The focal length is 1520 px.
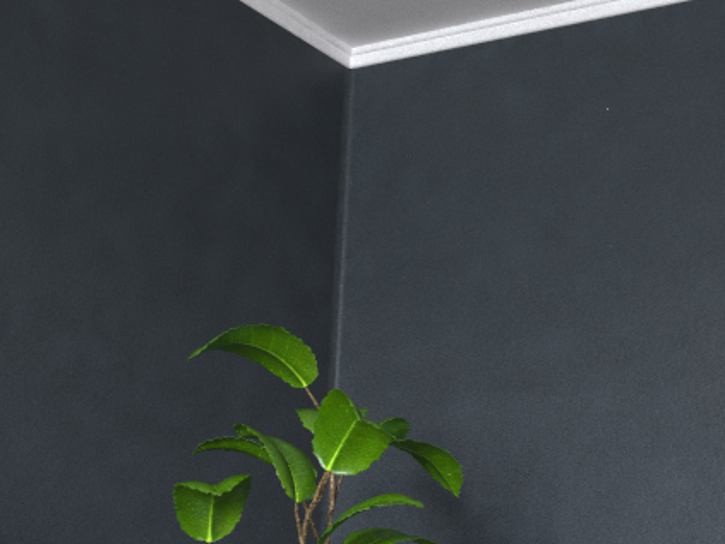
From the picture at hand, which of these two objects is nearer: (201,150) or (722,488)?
(722,488)

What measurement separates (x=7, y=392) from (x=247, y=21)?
4.34ft

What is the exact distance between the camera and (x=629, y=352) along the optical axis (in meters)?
3.75

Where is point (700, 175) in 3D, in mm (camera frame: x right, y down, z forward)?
(829, -233, 3766)

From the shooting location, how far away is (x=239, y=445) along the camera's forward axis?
2.92m

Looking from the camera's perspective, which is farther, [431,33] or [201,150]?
[431,33]

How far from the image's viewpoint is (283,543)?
3.95 meters

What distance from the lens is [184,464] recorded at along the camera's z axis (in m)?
3.65

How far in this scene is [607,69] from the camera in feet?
13.1

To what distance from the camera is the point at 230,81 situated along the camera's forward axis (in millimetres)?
3960

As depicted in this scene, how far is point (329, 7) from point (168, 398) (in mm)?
1209

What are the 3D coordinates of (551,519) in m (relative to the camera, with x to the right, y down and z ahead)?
(0.47, 0.62, 3.76)

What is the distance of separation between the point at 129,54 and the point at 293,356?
105 centimetres

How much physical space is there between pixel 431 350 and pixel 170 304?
2.54ft

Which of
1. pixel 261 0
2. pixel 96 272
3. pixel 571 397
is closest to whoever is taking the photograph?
pixel 96 272

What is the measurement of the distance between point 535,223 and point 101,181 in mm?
1154

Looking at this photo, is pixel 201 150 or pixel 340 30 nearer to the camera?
pixel 201 150

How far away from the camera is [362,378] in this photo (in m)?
4.17

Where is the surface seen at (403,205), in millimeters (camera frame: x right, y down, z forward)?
(114, -182, 4233)

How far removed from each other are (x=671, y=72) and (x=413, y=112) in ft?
2.48

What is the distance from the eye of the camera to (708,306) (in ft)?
12.0

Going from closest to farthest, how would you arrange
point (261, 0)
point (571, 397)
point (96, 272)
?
point (96, 272)
point (571, 397)
point (261, 0)

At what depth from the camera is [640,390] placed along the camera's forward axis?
3.71 meters
